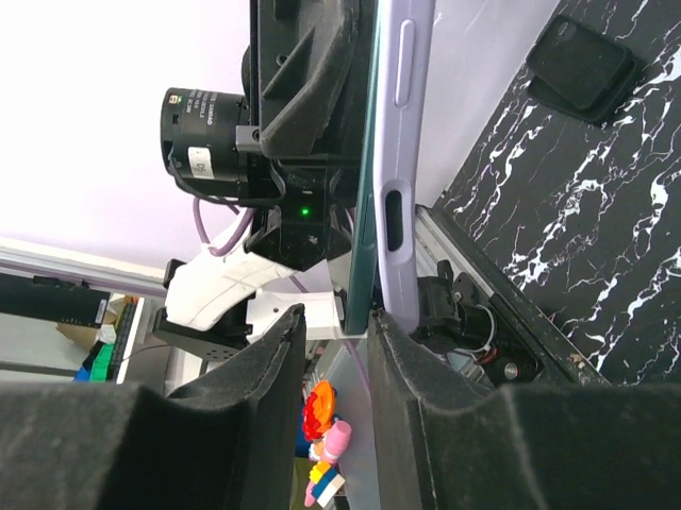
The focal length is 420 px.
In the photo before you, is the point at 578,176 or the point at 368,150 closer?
the point at 368,150

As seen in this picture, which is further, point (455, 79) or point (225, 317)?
point (455, 79)

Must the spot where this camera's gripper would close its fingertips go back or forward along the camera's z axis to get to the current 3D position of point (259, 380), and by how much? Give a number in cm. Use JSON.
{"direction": "back", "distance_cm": 6.7}

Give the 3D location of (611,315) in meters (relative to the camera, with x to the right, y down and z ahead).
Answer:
(0.282, 0.058, 0.431)

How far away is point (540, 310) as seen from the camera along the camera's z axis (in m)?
0.510

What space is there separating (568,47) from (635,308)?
351 millimetres

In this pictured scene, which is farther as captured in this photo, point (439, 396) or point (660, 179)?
point (660, 179)

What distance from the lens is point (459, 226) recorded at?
2.264 ft

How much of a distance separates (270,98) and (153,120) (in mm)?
526

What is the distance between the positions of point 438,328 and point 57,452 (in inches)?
19.28

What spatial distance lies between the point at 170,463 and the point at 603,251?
51.5 centimetres

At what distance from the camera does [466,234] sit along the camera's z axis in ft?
2.194

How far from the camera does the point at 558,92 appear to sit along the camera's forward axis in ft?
1.769

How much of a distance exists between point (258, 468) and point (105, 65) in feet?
2.146

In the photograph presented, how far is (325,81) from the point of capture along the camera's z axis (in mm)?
125

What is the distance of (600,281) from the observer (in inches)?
17.70

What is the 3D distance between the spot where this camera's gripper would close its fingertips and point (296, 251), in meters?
0.187

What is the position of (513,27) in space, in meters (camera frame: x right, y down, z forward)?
(0.272, -0.367, 0.651)

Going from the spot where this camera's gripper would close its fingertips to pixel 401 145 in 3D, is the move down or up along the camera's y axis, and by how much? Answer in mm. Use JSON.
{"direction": "up", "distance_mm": 48}

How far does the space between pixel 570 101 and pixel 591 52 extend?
2.35 inches

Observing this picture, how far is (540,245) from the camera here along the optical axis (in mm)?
531

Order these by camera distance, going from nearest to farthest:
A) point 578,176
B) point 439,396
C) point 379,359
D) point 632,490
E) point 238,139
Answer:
point 632,490, point 439,396, point 379,359, point 238,139, point 578,176

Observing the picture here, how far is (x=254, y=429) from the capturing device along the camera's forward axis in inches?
2.37

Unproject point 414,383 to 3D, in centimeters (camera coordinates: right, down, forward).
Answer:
(1.4, 2.4, 8.1)

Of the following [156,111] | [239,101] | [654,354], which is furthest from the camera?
[156,111]

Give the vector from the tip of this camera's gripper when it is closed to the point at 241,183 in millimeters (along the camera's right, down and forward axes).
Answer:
(-65, -70, 127)

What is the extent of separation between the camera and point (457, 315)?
0.504 meters
